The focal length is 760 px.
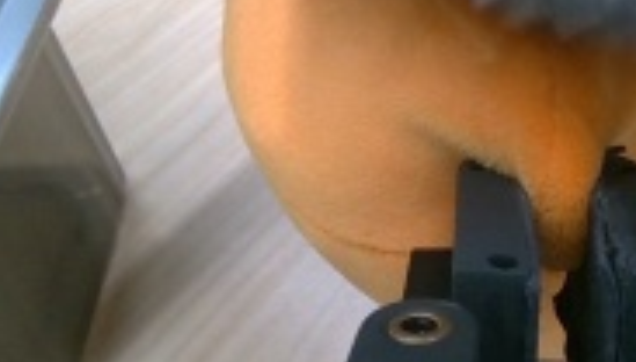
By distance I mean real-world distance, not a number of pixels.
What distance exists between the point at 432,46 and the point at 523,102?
1.3cm

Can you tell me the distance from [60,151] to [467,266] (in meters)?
0.158

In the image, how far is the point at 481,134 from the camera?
0.303 feet

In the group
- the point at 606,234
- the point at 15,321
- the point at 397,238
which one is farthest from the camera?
the point at 15,321

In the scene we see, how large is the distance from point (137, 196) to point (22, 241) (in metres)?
0.065

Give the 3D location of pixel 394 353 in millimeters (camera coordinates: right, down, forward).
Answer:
(7, 15, 68)

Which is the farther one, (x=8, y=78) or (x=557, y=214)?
(x=8, y=78)

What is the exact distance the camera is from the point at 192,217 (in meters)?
0.246

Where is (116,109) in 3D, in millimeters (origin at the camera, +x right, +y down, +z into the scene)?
(-68, -25, 285)

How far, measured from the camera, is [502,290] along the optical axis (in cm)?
7.6

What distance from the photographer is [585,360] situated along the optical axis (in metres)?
0.088

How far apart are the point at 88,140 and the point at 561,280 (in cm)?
16.6

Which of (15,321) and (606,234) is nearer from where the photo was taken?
(606,234)

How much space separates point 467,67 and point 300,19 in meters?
0.021

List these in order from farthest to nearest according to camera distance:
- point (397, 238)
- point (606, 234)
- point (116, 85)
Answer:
point (116, 85)
point (397, 238)
point (606, 234)

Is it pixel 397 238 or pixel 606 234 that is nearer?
pixel 606 234

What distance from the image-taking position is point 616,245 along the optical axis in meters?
0.078

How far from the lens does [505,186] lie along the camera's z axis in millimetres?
93

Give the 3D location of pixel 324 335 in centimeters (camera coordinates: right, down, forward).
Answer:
(0.3, 4.2, 20.9)

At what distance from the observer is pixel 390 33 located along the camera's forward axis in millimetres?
92

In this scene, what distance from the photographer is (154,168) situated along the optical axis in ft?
0.863

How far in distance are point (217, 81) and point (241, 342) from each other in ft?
0.350

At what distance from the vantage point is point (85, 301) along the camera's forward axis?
224 millimetres
